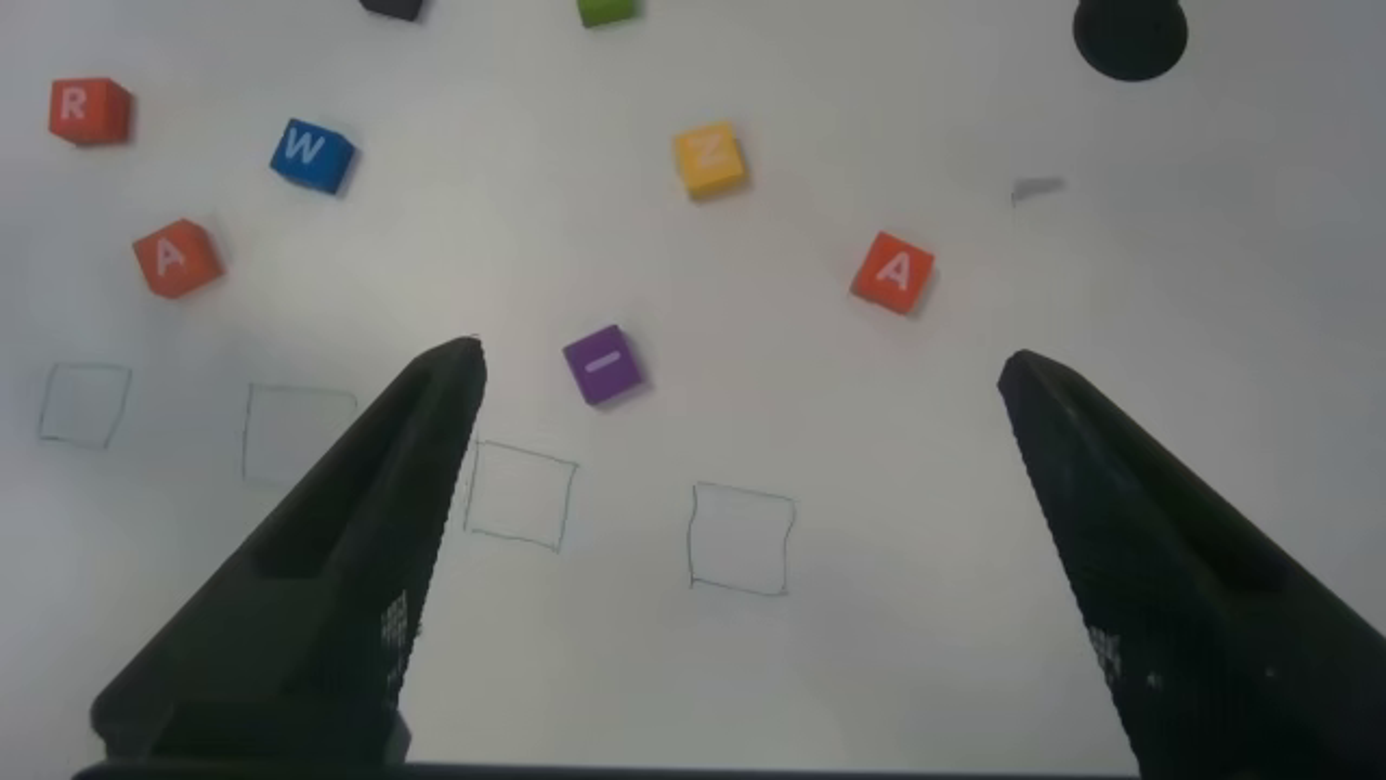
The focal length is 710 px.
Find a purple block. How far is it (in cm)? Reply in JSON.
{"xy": [598, 356], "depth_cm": 34.1}
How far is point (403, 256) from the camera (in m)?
0.367
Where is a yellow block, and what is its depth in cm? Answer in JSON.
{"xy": [704, 148], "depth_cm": 35.2}
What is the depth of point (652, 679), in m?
0.337
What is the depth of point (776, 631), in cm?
33.8
